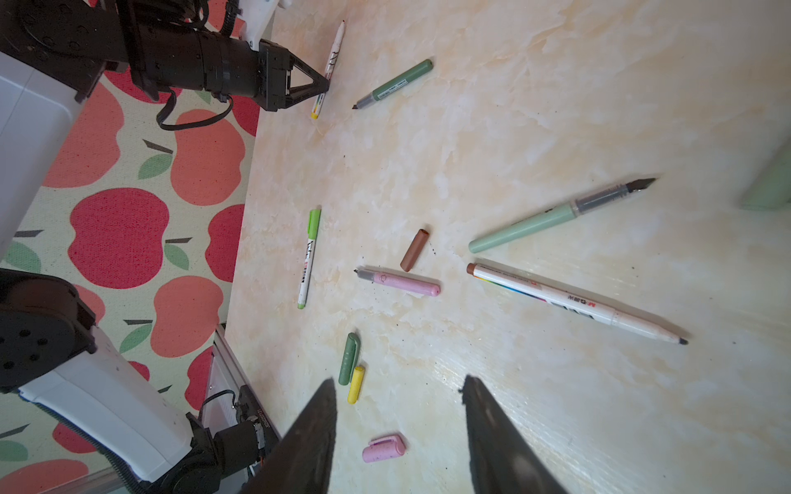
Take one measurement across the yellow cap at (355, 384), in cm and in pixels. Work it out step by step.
True size ≈ 4.5 cm
Opposite edges: (351, 404), (360, 366)
Size in pixels = √((360 − 351)² + (404 − 366)²) = 39 px
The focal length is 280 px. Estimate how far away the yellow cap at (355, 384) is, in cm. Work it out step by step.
Distance = focal length × true size / size in pixels = 280 × 4.5 / 39 = 32.3 cm
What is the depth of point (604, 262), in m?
0.177
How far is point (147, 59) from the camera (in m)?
0.263
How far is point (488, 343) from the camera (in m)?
0.224
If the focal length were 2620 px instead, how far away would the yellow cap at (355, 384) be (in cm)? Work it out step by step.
Distance = focal length × true size / size in pixels = 2620 × 4.5 / 39 = 302.3 cm
